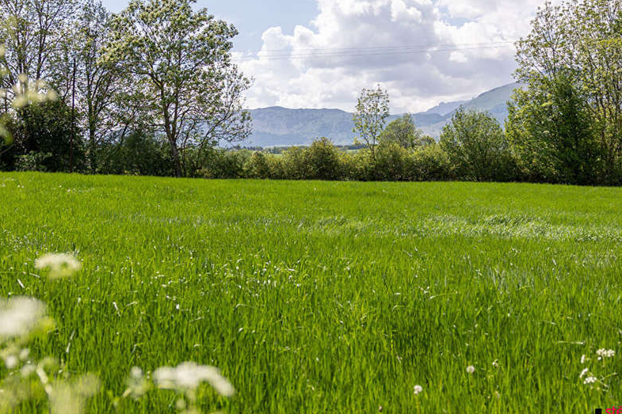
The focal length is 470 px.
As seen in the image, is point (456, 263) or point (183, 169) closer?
point (456, 263)

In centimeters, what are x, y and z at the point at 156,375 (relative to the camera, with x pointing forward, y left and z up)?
(113, 37, -40)

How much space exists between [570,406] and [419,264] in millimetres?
3284

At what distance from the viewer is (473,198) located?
780 inches

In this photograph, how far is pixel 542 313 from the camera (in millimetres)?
3935

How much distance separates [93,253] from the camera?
17.8 feet

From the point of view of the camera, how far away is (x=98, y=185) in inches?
637

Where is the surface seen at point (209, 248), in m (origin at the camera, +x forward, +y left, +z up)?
(6.39, 1.40, -0.57)

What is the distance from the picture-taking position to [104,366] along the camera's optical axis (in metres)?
2.56

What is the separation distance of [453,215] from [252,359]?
11775 mm

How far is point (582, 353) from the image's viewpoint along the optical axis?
3.28 metres

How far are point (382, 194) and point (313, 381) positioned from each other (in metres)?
18.2

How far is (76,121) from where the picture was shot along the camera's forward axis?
40573mm

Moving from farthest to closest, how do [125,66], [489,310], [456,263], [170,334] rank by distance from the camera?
1. [125,66]
2. [456,263]
3. [489,310]
4. [170,334]

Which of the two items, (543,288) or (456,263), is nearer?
(543,288)

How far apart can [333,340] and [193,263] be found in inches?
91.9

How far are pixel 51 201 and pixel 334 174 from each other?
1533 inches

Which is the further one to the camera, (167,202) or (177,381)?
(167,202)

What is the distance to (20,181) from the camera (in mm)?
15160

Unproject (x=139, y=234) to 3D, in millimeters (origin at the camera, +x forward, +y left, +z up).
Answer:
(6973, 2611, -416)

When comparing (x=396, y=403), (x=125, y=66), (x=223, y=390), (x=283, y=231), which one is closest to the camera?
(x=223, y=390)

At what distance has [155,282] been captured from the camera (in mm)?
4256

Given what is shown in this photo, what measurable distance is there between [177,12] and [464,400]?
47.1 metres
